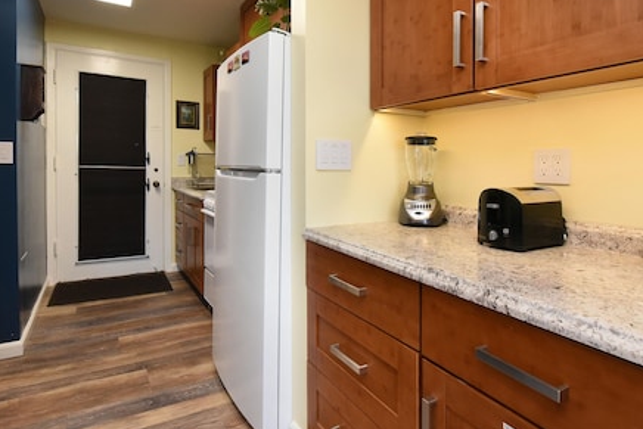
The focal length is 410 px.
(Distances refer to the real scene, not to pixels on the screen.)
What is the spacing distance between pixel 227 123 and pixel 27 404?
5.27 ft

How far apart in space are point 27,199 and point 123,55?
1824mm

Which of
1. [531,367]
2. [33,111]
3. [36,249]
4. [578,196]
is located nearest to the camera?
[531,367]

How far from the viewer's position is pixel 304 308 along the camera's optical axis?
1639 millimetres

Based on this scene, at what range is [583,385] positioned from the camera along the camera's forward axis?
678 mm

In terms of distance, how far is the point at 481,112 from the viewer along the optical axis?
5.09 feet

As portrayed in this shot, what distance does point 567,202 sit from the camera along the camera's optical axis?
1.30 metres

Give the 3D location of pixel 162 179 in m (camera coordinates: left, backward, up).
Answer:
(1.61, -4.23, 0.38)

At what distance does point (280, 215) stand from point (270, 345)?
0.51m

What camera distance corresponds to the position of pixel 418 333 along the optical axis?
1036 mm

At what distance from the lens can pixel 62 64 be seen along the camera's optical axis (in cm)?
374

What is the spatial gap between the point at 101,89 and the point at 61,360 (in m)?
2.56

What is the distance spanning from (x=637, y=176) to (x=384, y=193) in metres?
0.89

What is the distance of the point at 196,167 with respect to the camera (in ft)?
14.3

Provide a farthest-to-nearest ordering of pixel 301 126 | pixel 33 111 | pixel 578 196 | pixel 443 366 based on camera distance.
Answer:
pixel 33 111 → pixel 301 126 → pixel 578 196 → pixel 443 366

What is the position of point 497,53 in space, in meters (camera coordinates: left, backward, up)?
(-0.51, -1.13, 0.47)

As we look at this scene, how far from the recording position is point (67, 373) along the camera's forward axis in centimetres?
232

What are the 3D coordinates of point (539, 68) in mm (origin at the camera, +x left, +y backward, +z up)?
(-585, -1040, 393)

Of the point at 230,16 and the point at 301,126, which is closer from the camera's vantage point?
the point at 301,126

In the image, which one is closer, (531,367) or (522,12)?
(531,367)

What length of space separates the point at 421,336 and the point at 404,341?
72 millimetres

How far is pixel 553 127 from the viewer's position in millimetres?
1309
